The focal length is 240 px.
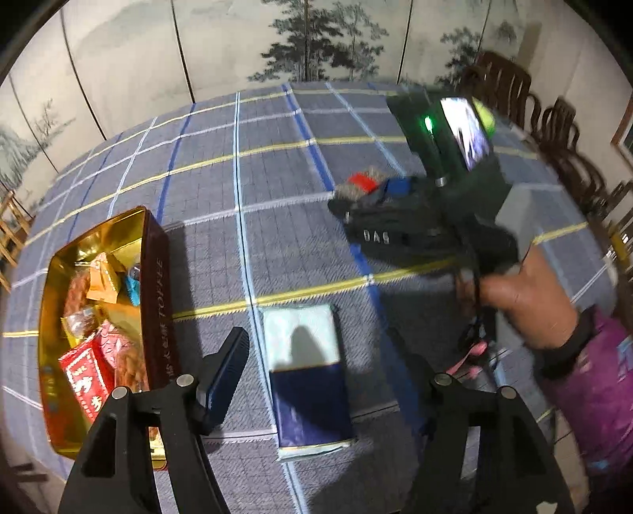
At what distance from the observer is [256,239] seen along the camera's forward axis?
234 millimetres

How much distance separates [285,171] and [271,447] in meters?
0.289

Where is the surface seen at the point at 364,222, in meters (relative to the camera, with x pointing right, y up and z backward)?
(0.035, 0.032, -0.165)

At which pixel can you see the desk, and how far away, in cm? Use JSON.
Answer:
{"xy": [276, 189], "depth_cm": 26.7}

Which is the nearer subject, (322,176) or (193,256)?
(193,256)

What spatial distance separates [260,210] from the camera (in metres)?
0.252

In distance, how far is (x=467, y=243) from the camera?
0.122 meters

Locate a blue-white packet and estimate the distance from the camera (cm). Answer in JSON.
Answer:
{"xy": [309, 379], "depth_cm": 16.6}

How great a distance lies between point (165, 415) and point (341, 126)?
405 millimetres

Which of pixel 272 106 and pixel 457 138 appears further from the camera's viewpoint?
pixel 272 106

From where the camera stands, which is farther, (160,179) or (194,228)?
(160,179)

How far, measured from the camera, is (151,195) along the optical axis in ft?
0.882

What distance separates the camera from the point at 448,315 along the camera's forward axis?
19.8 cm

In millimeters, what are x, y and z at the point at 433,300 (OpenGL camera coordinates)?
(109, -29, -205)

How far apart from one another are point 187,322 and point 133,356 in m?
0.060

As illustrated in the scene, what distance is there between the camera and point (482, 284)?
12.5 cm

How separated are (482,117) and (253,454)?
627 mm

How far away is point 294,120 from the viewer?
0.347 metres

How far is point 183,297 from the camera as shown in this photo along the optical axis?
0.203m
